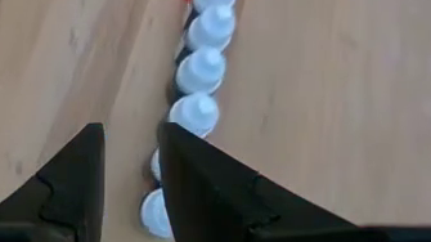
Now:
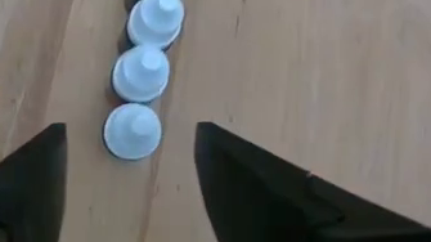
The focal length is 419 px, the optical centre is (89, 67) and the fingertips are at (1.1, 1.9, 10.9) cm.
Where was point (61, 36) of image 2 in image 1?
[108, 116]
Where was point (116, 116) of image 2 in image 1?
[153, 198]
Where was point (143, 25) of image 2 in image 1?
[182, 119]
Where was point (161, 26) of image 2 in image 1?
[198, 123]
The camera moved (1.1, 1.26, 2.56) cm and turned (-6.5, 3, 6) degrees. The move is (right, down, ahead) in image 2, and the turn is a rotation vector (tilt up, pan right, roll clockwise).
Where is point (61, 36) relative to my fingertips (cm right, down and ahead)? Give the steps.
Match in image 1: (108, 116)
Lens distortion: small
Corrected for the turn = (108, 116) rotated by (6.5, -3, -6) degrees = (89, 67)
Disparity in y = 67 − 36 = 31 px
Pixels from centre = 67 − 67 = 0 px
Depth = (focal length × move down − pixels from centre × move ahead) / disparity = (419 × 1.26 − 0 × 2.56) / 31 = (527.94 − 0) / 31 = 527.94 / 31 = 17.0 cm
Right of the camera = (x − centre x) × depth / focal length = (61 − 89) × 17.0 / 419 = -1.1 cm
Down from the camera = (y − centre y) × depth / focal length = (36 − 67) × 17.0 / 419 = -1.3 cm
Offset = (right, down, depth) − fingertips = (-1.1, -1.3, 17.0) − (1.1, 1.9, 10.9) = (-2.2, -3.2, 6.1) cm
Between the fingers? no
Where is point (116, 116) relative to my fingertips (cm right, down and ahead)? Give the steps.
Match in image 1: (153, 198)
Lens distortion: small
Corrected for the turn = (153, 198) rotated by (6.5, -3, -6) degrees = (140, 141)
Disparity in y = 141 − 116 = 25 px
Pixels from centre = 141 − 67 = 74 px
Depth = (focal length × move down − pixels from centre × move ahead) / disparity = (419 × 1.26 − 74 × 2.56) / 25 = (527.94 − 189.44) / 25 = 338.5 / 25 = 13.5 cm
Right of the camera = (x − centre x) × depth / focal length = (116 − 89) × 13.5 / 419 = 0.9 cm
Down from the camera = (y − centre y) × depth / focal length = (116 − 67) × 13.5 / 419 = 1.6 cm
Offset = (right, down, depth) − fingertips = (0.9, 1.6, 13.5) − (1.1, 1.9, 10.9) = (-0.2, -0.3, 2.6) cm
Between the fingers? no
